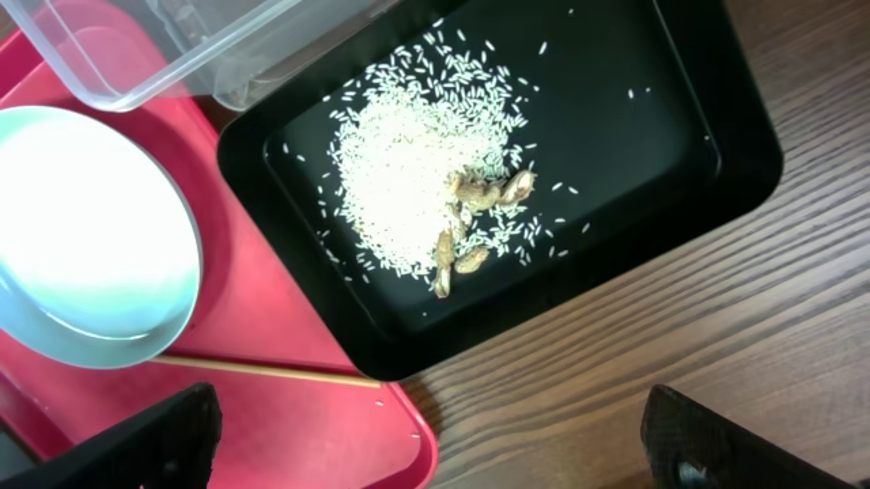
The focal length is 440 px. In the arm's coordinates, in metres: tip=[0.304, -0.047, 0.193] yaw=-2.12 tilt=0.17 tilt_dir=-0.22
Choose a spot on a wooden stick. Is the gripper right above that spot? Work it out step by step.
Wooden stick: at (167, 359)
Spot straight below the gripper: (449, 217)
Offset right in the image: about -0.216 m
Offset up in the image: about -0.118 m
Image right, in the arm's axes = (cos(yaw), sin(yaw)) = (cos(-2.12), sin(-2.12)) = (-0.522, -0.853)
Image up, in the arm's axes = (-sin(yaw), cos(yaw)) = (0.853, -0.522)
Move = offset right * image right + offset up * image up = -0.216 * (-0.522, -0.853) + (-0.118) * (0.853, -0.522) = (0.012, 0.246) m
Goal = tip + move = (0.304, -0.047) + (0.012, 0.246) = (0.316, 0.199) m
Distance to move = sqrt(0.012^2 + 0.246^2) = 0.246 m
Lined up (within 0.02 m)? 0.246 >= 0.02, so no
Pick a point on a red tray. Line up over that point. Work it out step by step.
Red tray: at (316, 435)
Spot straight below the gripper: (449, 217)
Offset right in the image: about -0.104 m
Offset up in the image: about -0.182 m
Image right, in the arm's axes = (cos(yaw), sin(yaw)) = (cos(-2.12), sin(-2.12)) = (-0.522, -0.853)
Image up, in the arm's axes = (-sin(yaw), cos(yaw)) = (0.853, -0.522)
Move = offset right * image right + offset up * image up = -0.104 * (-0.522, -0.853) + (-0.182) * (0.853, -0.522) = (-0.101, 0.184) m
Goal = tip + move = (0.304, -0.047) + (-0.101, 0.184) = (0.203, 0.137) m
Distance to move = sqrt((-0.101)^2 + 0.184^2) = 0.210 m
Lined up to begin with (within 0.02 m)? 0.210 >= 0.02, so no
